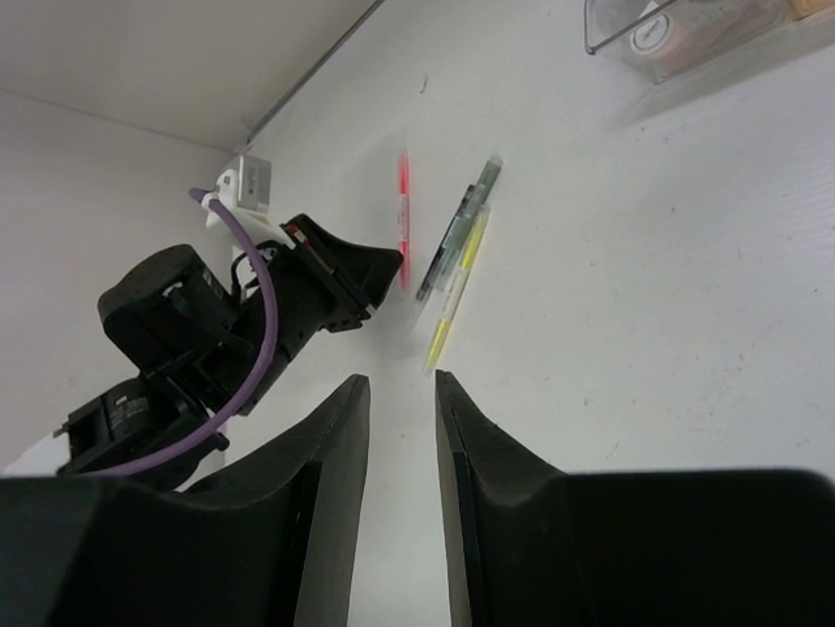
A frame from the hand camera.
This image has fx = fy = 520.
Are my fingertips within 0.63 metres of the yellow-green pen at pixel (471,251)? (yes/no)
Yes
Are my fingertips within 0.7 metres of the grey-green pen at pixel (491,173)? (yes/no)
Yes
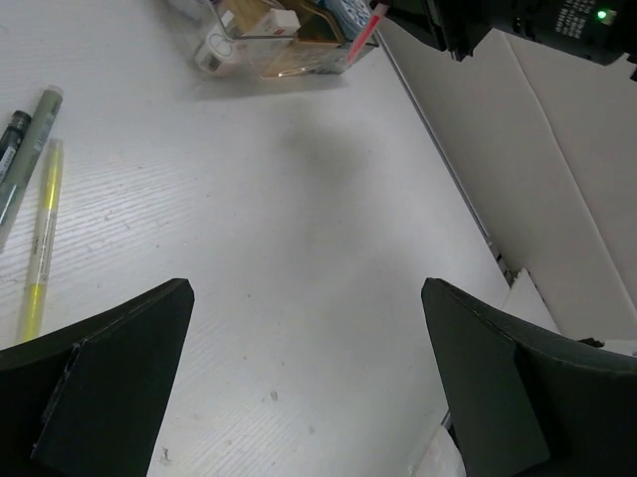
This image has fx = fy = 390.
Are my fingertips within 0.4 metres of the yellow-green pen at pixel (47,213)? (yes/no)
Yes
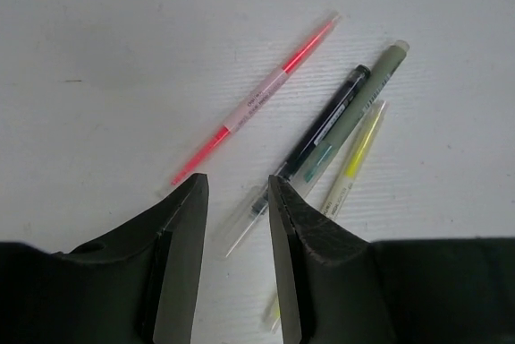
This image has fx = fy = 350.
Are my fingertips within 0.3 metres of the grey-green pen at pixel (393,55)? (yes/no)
Yes
